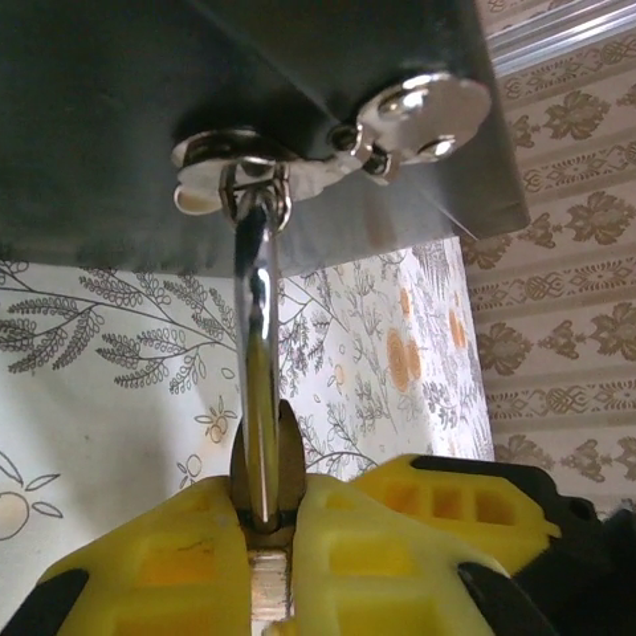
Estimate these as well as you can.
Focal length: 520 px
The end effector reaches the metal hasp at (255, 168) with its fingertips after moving 0.00 m to the left, 0.06 m up and 0.00 m back.
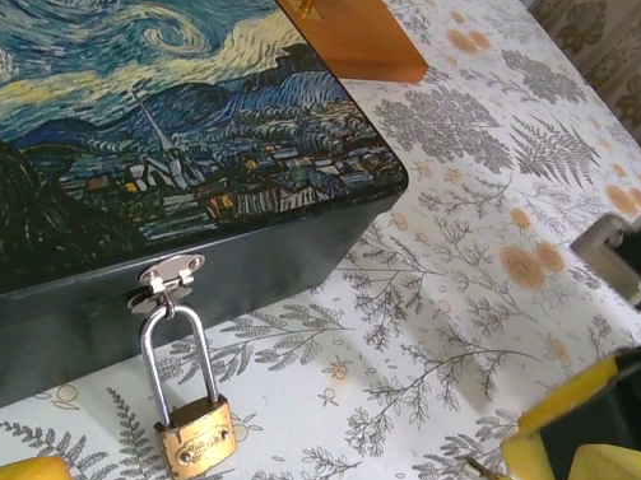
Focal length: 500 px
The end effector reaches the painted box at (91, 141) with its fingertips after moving 0.07 m to the left, 0.05 m up and 0.10 m forward.
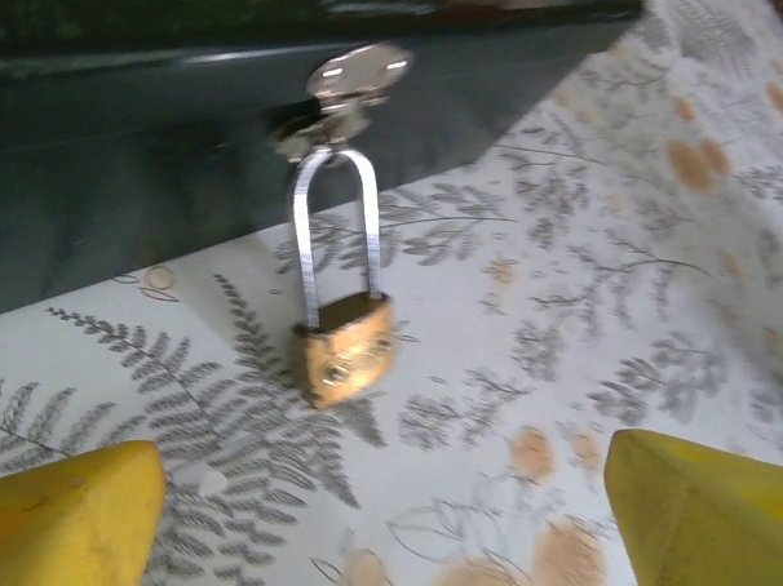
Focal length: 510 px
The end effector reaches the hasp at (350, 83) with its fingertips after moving 0.01 m to the left, 0.06 m up and 0.03 m forward.
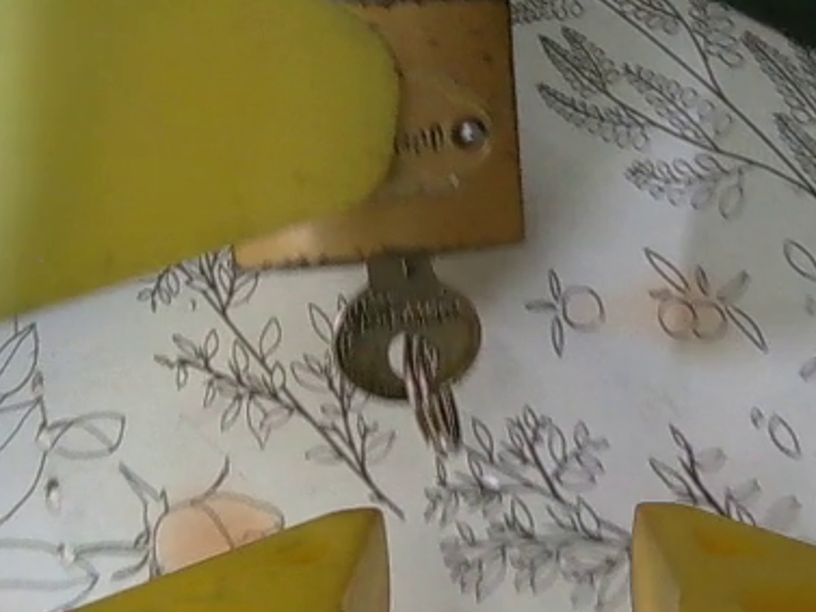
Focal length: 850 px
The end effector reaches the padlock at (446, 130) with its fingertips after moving 0.01 m to the left, 0.05 m up and 0.01 m forward.
